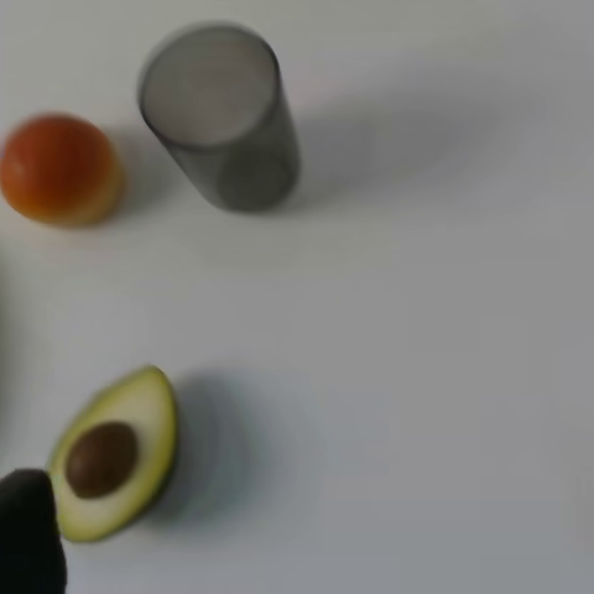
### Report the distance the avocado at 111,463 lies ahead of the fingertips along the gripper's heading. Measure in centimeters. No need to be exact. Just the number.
20

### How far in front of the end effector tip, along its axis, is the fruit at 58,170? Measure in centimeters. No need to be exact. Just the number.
30

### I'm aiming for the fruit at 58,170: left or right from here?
left

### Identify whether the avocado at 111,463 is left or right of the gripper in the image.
left

